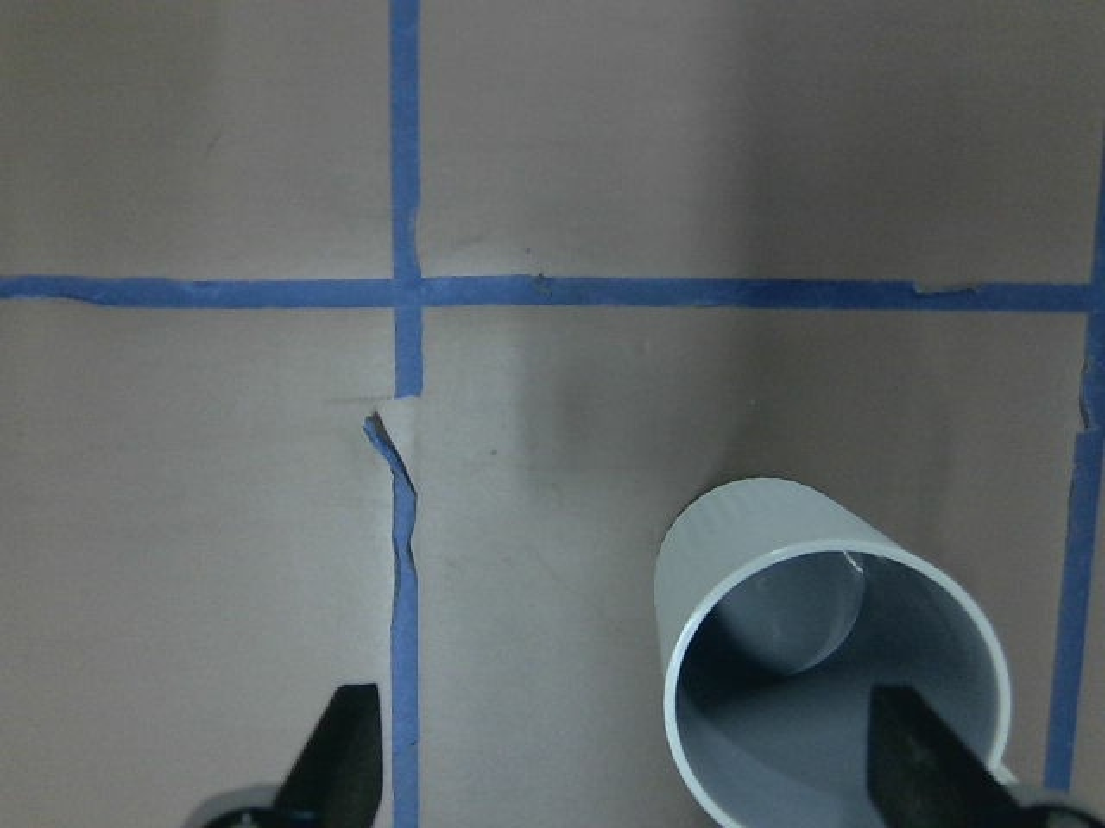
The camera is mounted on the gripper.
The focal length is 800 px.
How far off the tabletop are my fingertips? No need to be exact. To bring its tips level with the tabletop, the hand must descend 13 cm.
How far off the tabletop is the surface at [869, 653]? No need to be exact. Relative to the tabletop, the height of the surface at [869, 653] is 2 cm.
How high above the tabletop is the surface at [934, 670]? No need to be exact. Relative to the tabletop, the height of the surface at [934, 670] is 6 cm.
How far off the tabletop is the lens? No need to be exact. The lens's height over the tabletop is 28 cm.
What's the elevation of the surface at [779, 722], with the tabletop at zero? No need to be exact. The surface at [779, 722] is 3 cm above the tabletop.
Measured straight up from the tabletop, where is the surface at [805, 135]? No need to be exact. The surface at [805, 135] is 0 cm above the tabletop.
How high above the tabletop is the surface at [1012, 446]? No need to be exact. Measured up from the tabletop, the surface at [1012, 446] is at 0 cm.
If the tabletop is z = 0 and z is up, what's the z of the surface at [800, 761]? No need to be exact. Relative to the tabletop, the height of the surface at [800, 761] is 5 cm.
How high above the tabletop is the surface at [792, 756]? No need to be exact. Measured up from the tabletop, the surface at [792, 756] is at 5 cm.
